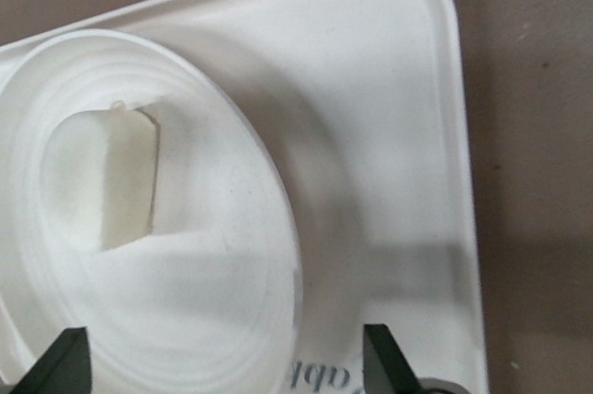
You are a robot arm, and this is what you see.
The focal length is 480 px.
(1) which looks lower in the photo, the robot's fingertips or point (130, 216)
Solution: the robot's fingertips
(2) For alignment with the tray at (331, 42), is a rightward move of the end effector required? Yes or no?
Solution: yes
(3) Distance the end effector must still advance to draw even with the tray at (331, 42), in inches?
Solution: 1.2 in
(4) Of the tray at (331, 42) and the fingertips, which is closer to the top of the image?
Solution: the tray at (331, 42)
